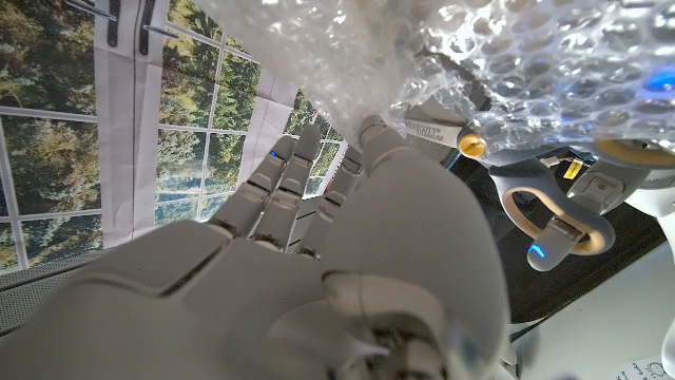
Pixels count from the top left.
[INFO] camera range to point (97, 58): 426 mm
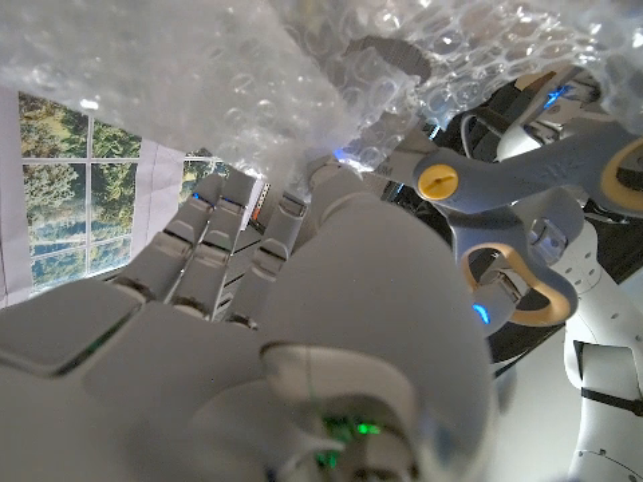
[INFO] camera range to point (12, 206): 494 mm
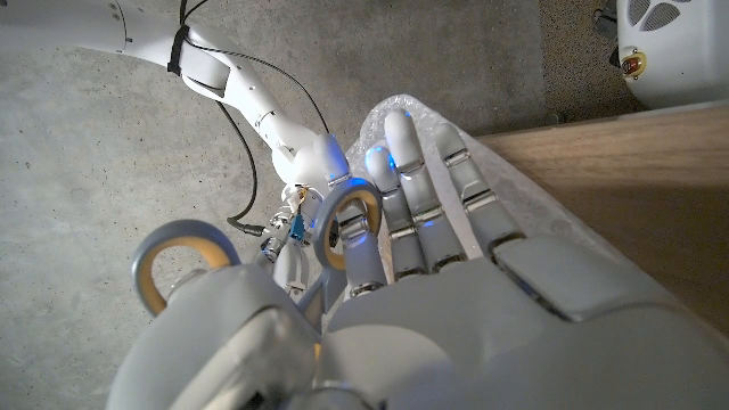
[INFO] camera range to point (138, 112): 772 mm
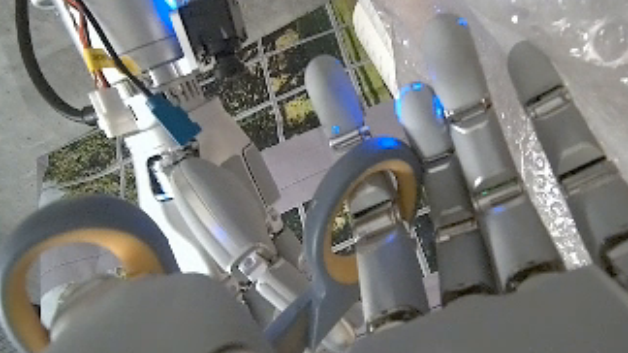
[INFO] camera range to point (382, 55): 635 mm
